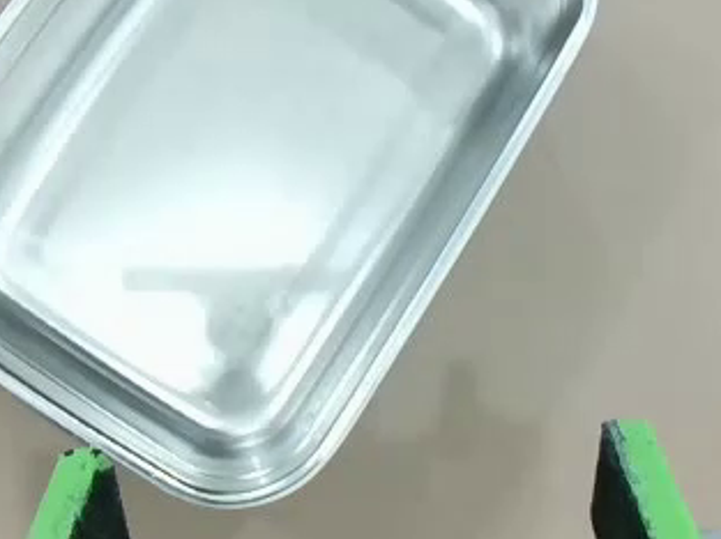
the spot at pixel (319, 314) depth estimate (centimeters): 25.3
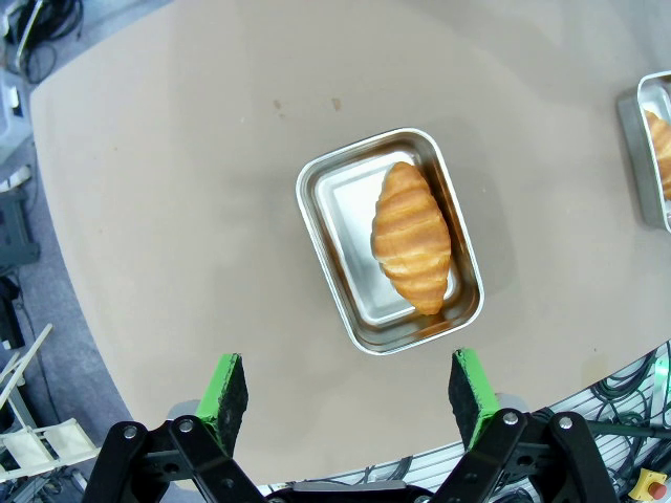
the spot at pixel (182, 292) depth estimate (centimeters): 39.2
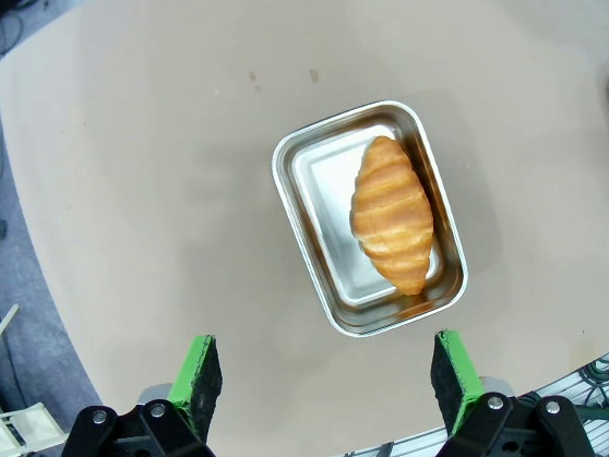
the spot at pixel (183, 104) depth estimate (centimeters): 36.4
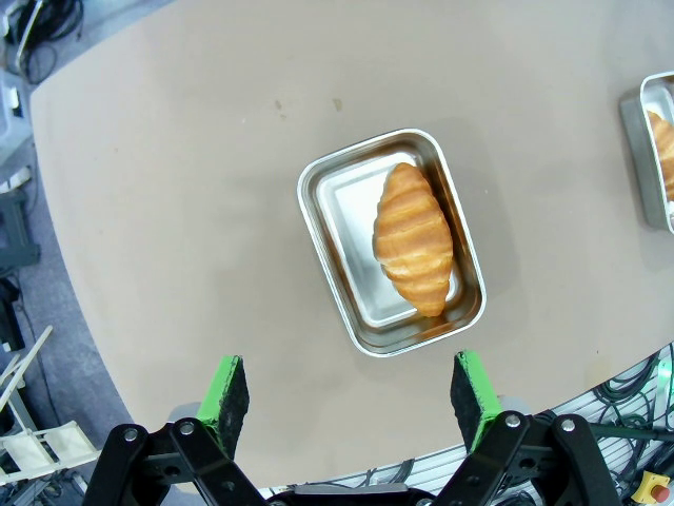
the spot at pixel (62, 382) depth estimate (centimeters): 134.5
